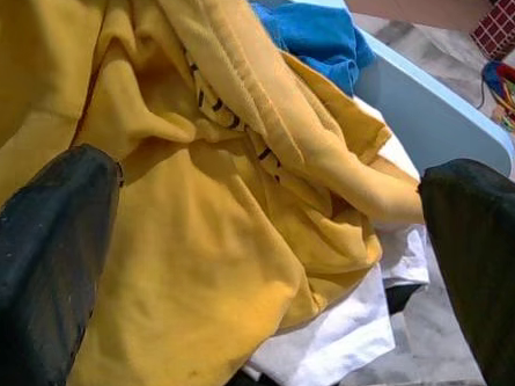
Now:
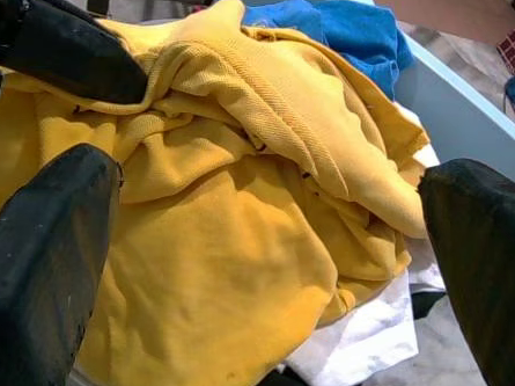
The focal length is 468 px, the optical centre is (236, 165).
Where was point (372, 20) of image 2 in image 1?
[328, 21]
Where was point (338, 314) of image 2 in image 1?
[310, 315]
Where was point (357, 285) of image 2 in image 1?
[326, 283]
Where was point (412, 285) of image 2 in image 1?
[386, 280]
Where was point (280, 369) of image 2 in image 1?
[254, 375]
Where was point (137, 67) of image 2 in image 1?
moved
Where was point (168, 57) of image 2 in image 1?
moved
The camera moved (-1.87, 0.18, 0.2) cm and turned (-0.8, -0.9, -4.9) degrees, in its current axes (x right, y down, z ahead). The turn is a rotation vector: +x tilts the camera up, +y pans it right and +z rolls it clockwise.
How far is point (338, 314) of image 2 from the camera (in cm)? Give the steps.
Match in image 1: (310, 315)
Lens distortion: small
Without the rotation = (310, 315) rotated by (0.8, 0.9, 4.9) degrees = (304, 314)
Parallax in x = 304 − 338 = -34 px
Pixels from centre = 304 − 236 = 68 px
Depth = (focal length × move right − pixels from centre × move ahead) / parallax = (468 × (-1.87) − 68 × 0.2) / (-34) = (-875.16 − 13.6) / (-34) = -888.76 / (-34) = 26.1 cm
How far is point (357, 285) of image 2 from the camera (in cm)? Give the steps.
Match in image 1: (326, 283)
Lens distortion: small
Without the rotation = (326, 283) rotated by (0.8, 0.9, 4.9) degrees = (323, 284)
Parallax in x = 323 − 357 = -34 px
Pixels from centre = 323 − 236 = 87 px
Depth = (focal length × move right − pixels from centre × move ahead) / parallax = (468 × (-1.87) − 87 × 0.2) / (-34) = (-875.16 − 17.4) / (-34) = -892.56 / (-34) = 26.3 cm
